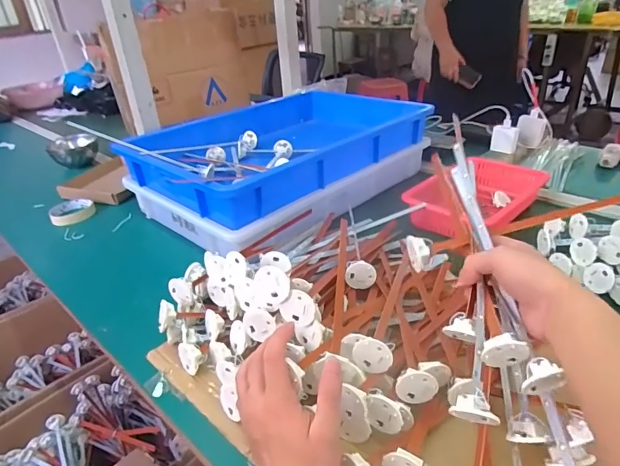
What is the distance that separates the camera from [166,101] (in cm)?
121.0

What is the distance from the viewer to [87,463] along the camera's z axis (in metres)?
1.01

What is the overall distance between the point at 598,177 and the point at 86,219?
107.1cm

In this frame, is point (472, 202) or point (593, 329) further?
point (472, 202)

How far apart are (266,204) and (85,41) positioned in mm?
2101

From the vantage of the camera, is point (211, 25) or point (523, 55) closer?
point (211, 25)

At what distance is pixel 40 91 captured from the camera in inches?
76.05

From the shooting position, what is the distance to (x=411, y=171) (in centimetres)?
92.9

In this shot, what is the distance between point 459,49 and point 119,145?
149.7 centimetres

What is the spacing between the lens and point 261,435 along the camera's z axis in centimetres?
37.0

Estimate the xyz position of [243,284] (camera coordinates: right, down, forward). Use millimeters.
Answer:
(-76, 59, 489)

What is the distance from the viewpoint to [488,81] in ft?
5.91

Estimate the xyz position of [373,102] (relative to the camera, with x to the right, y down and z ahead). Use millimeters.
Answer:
(153, -315, 1045)

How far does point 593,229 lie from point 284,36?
2.720 feet

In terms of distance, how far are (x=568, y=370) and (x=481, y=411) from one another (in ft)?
0.24

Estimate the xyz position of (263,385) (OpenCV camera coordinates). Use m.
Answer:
(-0.041, 0.134, 0.379)

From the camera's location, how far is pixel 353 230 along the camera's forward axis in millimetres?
696

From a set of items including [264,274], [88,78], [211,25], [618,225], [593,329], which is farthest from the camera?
[88,78]

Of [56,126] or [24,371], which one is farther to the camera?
[56,126]

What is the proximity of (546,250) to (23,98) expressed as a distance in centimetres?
209.5

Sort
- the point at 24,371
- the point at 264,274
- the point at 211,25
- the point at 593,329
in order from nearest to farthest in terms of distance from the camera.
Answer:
1. the point at 593,329
2. the point at 264,274
3. the point at 211,25
4. the point at 24,371

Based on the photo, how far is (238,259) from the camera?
49.8 cm

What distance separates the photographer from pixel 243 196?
0.63m
